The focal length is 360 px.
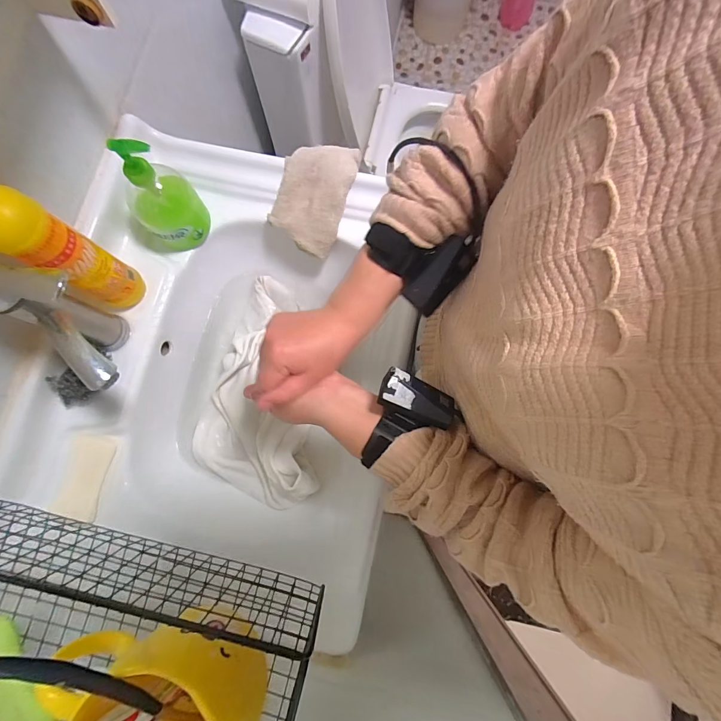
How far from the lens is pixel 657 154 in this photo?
15.7 centimetres

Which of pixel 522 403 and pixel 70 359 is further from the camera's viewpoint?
pixel 70 359

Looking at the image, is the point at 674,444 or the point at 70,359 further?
the point at 70,359

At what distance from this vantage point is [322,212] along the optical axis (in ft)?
1.716

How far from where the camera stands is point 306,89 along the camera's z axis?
75.6cm

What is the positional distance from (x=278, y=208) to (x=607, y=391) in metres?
0.492

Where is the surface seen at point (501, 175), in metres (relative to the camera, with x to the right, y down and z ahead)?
(0.119, -0.156, 0.304)

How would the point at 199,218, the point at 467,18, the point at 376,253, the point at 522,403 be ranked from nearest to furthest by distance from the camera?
1. the point at 522,403
2. the point at 376,253
3. the point at 199,218
4. the point at 467,18

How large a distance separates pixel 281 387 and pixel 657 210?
0.288 m

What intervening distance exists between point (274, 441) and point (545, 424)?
0.402m

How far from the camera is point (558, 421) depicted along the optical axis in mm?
186

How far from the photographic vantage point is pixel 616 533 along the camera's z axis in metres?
0.167

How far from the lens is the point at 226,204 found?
55.9 centimetres

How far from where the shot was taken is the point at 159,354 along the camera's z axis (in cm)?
53.1

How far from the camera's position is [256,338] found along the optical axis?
0.576 m

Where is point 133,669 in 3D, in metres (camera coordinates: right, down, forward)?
(-0.113, 0.154, 0.180)

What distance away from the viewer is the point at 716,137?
145 millimetres

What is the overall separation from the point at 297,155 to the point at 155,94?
423 millimetres

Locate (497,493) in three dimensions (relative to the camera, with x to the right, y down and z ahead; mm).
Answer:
(110, 107, 290)

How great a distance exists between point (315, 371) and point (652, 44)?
293 millimetres

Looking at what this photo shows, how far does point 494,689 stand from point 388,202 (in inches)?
21.74

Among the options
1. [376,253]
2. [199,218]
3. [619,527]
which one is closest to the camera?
[619,527]

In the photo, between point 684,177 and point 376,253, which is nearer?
point 684,177
